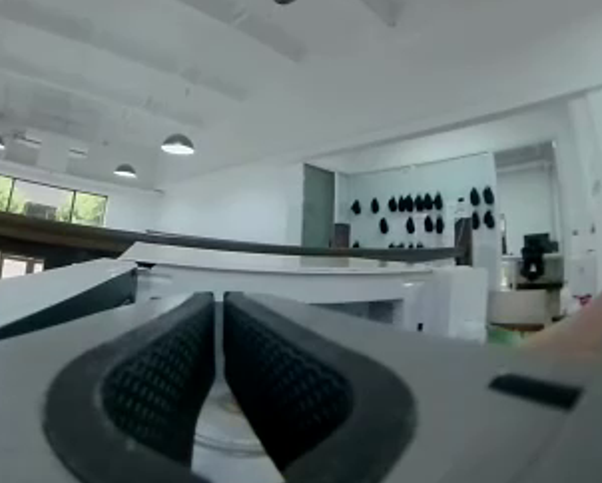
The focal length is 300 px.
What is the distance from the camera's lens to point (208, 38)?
3.32 m

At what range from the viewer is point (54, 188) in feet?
16.29

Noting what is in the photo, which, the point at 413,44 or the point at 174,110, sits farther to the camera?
the point at 174,110

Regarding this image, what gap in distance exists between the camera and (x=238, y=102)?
505.2 cm

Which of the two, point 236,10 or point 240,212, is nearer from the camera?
point 236,10

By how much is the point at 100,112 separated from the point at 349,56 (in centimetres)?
488.1

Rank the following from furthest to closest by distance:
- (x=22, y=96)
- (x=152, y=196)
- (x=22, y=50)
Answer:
(x=152, y=196)
(x=22, y=96)
(x=22, y=50)

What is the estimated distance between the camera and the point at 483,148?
4344mm

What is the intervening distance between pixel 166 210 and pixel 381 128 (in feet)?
17.59

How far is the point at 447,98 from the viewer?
10.595 feet

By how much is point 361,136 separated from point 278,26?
1.81 m

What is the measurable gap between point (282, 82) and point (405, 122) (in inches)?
87.86

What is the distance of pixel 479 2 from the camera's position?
8.686ft

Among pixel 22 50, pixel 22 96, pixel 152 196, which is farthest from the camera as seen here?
pixel 152 196

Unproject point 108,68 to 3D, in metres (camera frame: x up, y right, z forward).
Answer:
(2.638, -3.015, 3.574)

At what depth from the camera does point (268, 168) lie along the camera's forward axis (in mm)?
5116

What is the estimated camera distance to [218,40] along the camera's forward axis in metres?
3.40

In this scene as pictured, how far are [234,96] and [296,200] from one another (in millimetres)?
2139

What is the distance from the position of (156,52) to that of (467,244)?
466.3 centimetres

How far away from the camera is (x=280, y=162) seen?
4.65 m

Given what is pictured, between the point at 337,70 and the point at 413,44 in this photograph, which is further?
the point at 337,70

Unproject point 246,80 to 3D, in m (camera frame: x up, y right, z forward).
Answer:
(2.665, -0.834, 4.524)

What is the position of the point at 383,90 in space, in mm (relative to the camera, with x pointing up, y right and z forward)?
(1833, 1144, 3608)
